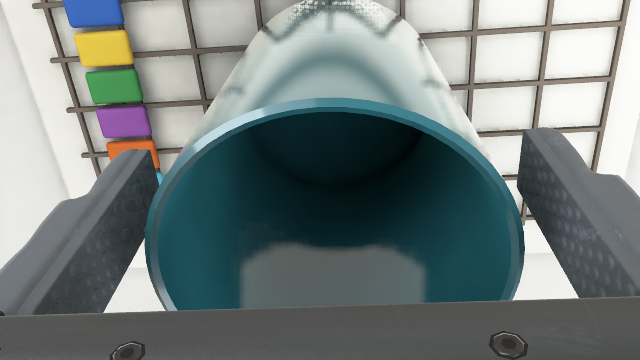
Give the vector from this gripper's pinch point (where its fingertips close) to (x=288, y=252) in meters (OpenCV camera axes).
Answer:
(-0.016, 0.030, 0.028)

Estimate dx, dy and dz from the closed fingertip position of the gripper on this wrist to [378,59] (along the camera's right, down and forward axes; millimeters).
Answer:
(10, -26, -32)

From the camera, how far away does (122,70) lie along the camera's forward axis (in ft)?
0.718

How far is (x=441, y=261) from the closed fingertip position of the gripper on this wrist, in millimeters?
45

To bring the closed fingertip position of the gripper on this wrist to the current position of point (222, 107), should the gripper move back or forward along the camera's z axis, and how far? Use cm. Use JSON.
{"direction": "back", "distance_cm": 4.1}

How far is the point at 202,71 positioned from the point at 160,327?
0.163 metres

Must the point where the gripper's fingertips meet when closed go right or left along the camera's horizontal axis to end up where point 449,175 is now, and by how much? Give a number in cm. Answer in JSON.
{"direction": "right", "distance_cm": 4.0}

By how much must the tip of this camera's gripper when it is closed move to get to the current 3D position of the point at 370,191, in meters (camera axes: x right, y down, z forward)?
(0.017, 0.009, 0.061)

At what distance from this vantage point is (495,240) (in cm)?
13.6

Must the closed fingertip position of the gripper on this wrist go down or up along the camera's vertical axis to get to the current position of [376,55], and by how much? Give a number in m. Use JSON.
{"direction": "up", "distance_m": 0.028}

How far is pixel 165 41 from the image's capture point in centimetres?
21.7

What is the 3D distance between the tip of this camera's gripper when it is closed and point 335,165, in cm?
6.5

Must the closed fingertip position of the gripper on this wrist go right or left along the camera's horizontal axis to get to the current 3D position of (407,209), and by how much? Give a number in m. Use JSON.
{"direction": "right", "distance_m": 0.029}

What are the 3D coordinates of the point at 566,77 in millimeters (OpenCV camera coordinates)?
(101, -42, 217)

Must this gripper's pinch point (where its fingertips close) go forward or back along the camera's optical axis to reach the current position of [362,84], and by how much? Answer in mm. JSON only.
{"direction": "back", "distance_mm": 51}

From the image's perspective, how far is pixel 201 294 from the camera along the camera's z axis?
14.9 centimetres

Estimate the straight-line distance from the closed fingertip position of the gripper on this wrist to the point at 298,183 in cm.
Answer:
6.7

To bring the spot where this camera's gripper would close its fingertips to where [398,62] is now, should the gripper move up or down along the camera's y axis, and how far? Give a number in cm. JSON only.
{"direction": "up", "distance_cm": 2.6}

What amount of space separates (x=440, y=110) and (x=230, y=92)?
5.1 centimetres
